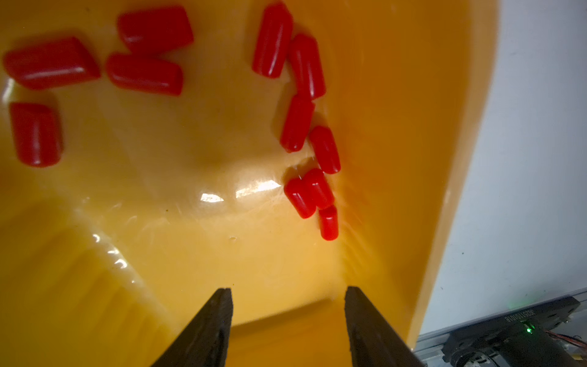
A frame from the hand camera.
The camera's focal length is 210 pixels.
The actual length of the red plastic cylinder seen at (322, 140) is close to 2.6 cm.
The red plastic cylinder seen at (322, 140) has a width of 1.2 cm.
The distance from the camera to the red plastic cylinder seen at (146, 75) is 8.0 cm.
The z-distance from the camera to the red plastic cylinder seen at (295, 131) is 10.1 cm.
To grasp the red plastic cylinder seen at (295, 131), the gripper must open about 1.2 cm.
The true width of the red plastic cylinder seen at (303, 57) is 1.3 cm.
